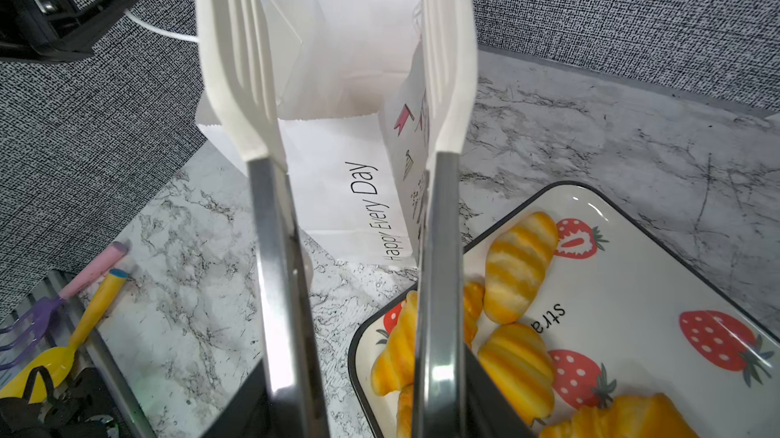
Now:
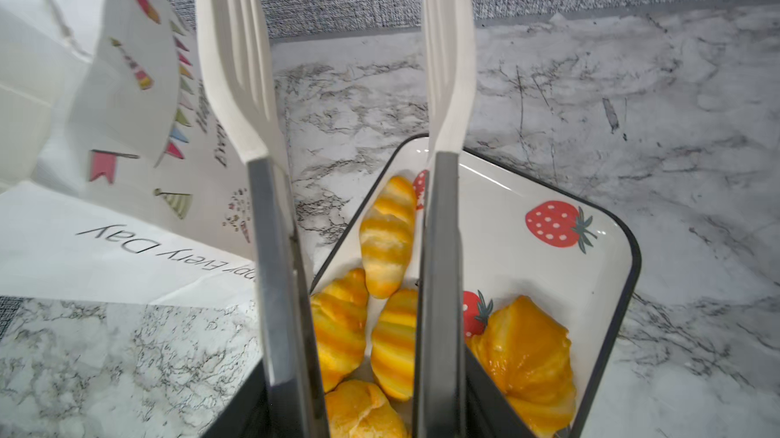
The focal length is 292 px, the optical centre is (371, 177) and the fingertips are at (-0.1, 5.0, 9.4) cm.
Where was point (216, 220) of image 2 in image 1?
[410, 190]
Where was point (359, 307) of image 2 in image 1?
[474, 320]
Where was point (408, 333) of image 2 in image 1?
[528, 369]
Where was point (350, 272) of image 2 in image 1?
[471, 283]
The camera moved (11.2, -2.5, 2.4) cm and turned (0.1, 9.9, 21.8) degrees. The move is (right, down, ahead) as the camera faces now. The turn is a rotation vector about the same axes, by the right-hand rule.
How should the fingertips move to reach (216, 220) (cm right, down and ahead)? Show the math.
Same point in image 1: (410, 190)
Lens distortion: small
With the camera's turn undone = (410, 190) rotated by (-0.1, -9.9, -21.8) degrees = (363, 185)
Parallax in x = 363 − 216 = 147 px
Pixels from centre = 363 − 371 = -8 px
Depth = (focal length × move right − pixels from centre × move ahead) / parallax = (292 × 11.2 − (-8) × 2.4) / 147 = (3270.4 − (-19.2)) / 147 = 3289.6 / 147 = 22.4 cm
Right of the camera ≈ -11.8 cm
Down from the camera ≈ 3.1 cm
From the fingertips = (right, down, depth) − fingertips = (-11.8, 3.1, 22.4) − (-0.1, 5.0, 9.4) = (-11.7, -1.9, 13.0) cm
Is that point where the fingertips would close? no
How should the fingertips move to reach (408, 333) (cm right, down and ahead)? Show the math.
Same point in image 1: (528, 369)
Lens distortion: small
With the camera's turn undone = (528, 369) rotated by (-0.1, -9.9, -21.8) degrees = (522, 296)
Parallax in x = 522 − 408 = 114 px
Pixels from centre = 522 − 371 = 151 px
Depth = (focal length × move right − pixels from centre × move ahead) / parallax = (292 × 11.2 − 151 × 2.4) / 114 = (3270.4 − 362.4) / 114 = 2908 / 114 = 25.5 cm
Right of the camera ≈ 3.3 cm
Down from the camera ≈ 12.8 cm
From the fingertips = (right, down, depth) − fingertips = (3.3, 12.8, 25.5) − (-0.1, 5.0, 9.4) = (3.4, 7.8, 16.1) cm
Is that point where the fingertips would close? no
